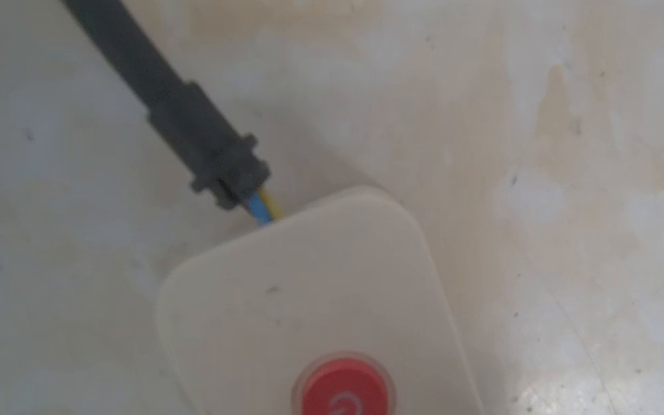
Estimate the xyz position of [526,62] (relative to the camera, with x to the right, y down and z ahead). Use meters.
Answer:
(0.042, -0.029, 0.095)

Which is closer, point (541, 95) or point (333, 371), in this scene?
point (333, 371)

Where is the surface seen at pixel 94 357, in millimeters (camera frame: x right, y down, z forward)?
(-49, 31, 103)

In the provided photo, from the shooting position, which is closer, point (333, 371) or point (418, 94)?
point (333, 371)

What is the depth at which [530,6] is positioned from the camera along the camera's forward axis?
0.094 meters

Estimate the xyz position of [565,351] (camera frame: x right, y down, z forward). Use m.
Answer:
(0.059, 0.033, 0.100)

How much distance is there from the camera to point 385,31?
9.6 cm

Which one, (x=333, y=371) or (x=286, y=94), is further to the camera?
(x=286, y=94)

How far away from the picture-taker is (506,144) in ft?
0.317

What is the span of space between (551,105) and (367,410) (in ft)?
0.237

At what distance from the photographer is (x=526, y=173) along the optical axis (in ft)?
0.318

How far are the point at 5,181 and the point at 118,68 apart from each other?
3.1cm

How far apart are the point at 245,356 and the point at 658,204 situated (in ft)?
0.321

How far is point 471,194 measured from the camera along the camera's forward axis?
9.8cm

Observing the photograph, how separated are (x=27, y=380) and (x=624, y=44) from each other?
0.473 ft

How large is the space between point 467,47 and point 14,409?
0.389 ft

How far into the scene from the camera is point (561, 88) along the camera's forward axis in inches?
3.75

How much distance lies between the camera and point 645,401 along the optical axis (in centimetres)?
10.0

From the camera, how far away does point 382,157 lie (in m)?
0.098

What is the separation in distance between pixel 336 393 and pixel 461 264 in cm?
4.4

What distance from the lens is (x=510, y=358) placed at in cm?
10.0
